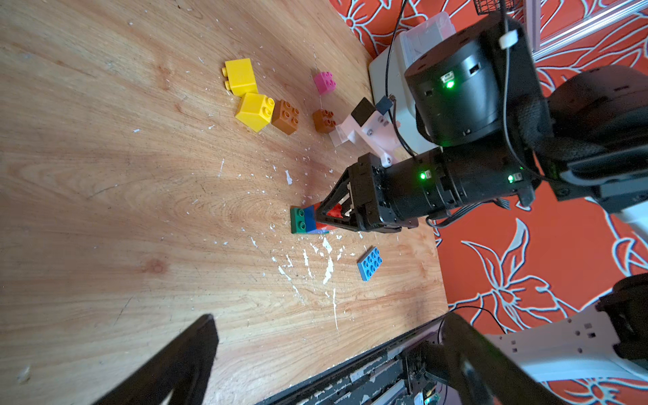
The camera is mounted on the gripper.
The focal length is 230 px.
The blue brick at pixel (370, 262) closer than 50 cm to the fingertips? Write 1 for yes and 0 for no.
1
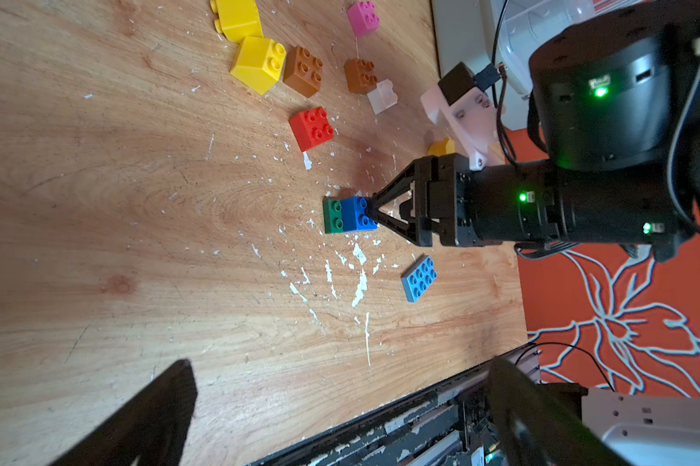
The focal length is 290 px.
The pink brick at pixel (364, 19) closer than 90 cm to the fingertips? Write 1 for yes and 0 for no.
1
